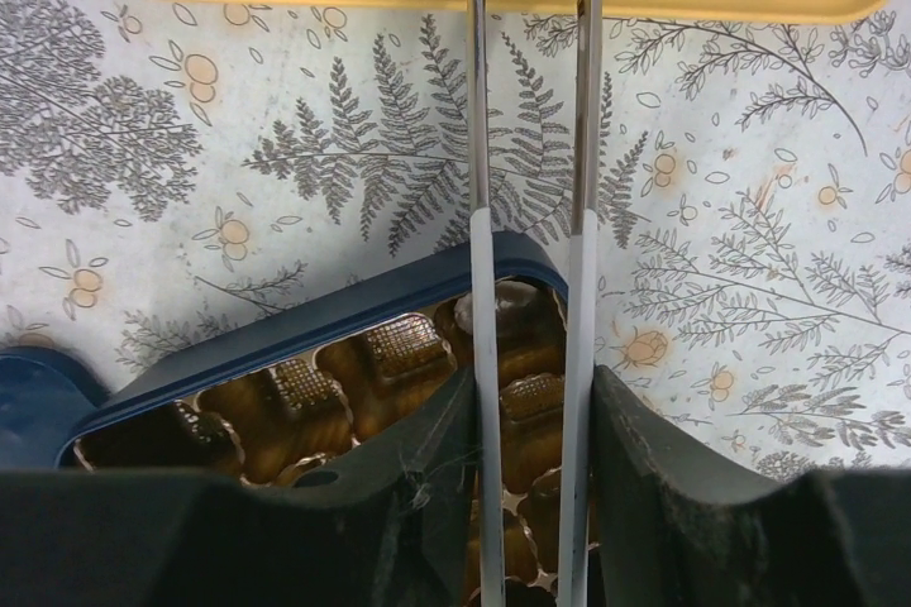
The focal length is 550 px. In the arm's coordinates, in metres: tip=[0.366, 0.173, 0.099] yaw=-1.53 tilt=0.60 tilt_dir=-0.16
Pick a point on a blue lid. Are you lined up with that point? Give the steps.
Blue lid: pixel (48, 392)
Where the gripper would land if lowered straight down: (511, 301)
Error right in the picture ≈ -0.193 m
Error up in the picture ≈ -0.035 m
Picture right, in the arm's axes = (cos(yaw), sin(yaw)) = (cos(-1.53), sin(-1.53)) = (0.041, -0.999)
Picture up, in the arm's axes = (-sin(yaw), cos(yaw)) = (0.999, 0.041)
Move = error right · picture right + error up · picture up = -0.193 · (0.041, -0.999) + (-0.035) · (0.999, 0.041) = (-0.043, 0.191) m
Goal = tip + move = (0.366, 0.173) + (-0.043, 0.191) = (0.323, 0.364) m
Length of the move = √((-0.043)² + 0.191²) = 0.196 m
Lined up (within 0.02 m)? 0.196 ≥ 0.02, so no
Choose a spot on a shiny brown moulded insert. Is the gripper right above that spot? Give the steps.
Shiny brown moulded insert: pixel (272, 423)
Where the gripper would land if lowered straight down: (511, 301)
Error right in the picture ≈ -0.100 m
Error up in the picture ≈ -0.048 m
Picture right, in the arm's axes = (cos(yaw), sin(yaw)) = (cos(-1.53), sin(-1.53)) = (0.041, -0.999)
Picture up, in the arm's axes = (-sin(yaw), cos(yaw)) = (0.999, 0.041)
Move = error right · picture right + error up · picture up = -0.100 · (0.041, -0.999) + (-0.048) · (0.999, 0.041) = (-0.052, 0.098) m
Goal = tip + move = (0.366, 0.173) + (-0.052, 0.098) = (0.314, 0.271) m
Length of the move = √((-0.052)² + 0.098²) = 0.111 m
Lined up (within 0.02 m)? 0.111 ≥ 0.02, so no
